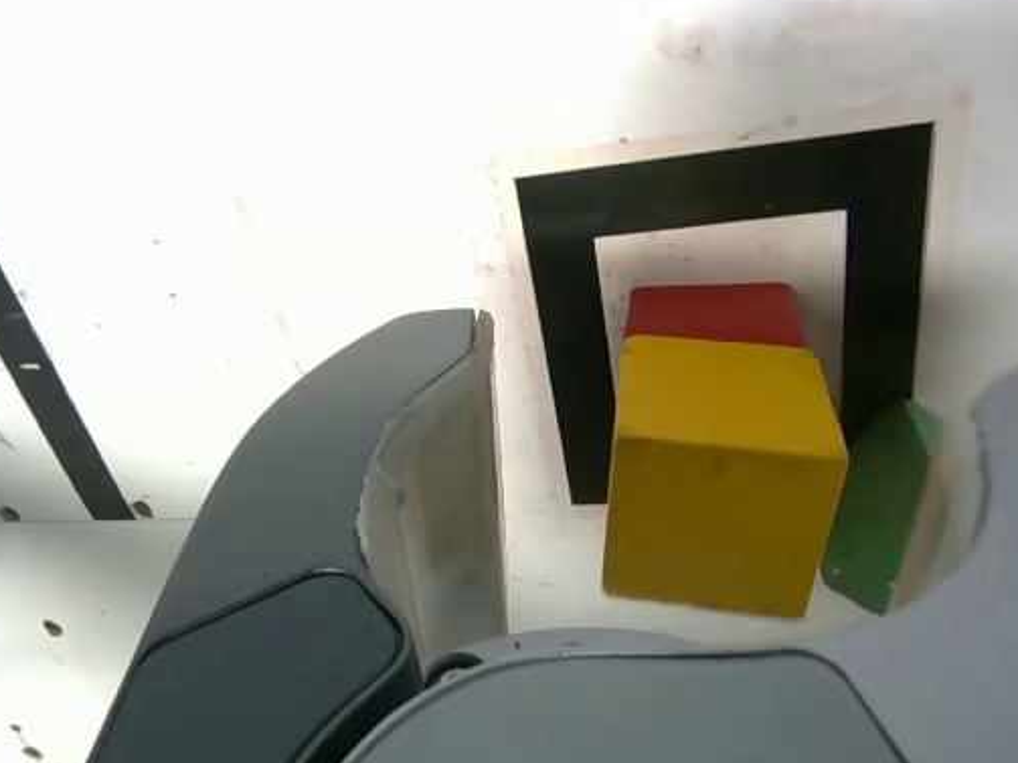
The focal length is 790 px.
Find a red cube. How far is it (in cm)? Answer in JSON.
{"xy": [713, 310], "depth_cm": 19.1}
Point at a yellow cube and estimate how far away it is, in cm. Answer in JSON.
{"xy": [723, 474], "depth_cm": 14.1}
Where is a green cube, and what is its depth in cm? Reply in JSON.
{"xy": [879, 504], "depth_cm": 19.6}
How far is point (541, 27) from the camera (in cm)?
18.3
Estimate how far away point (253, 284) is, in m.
0.236
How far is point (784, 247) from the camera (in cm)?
19.8
